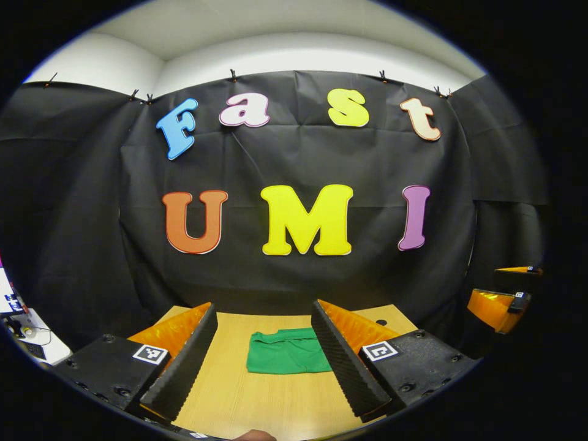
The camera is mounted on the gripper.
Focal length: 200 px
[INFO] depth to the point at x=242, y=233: 71.9 cm
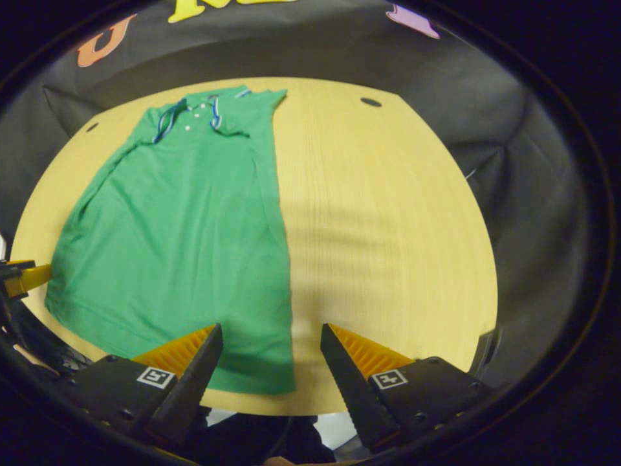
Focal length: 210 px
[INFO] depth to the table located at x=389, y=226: 23.7 cm
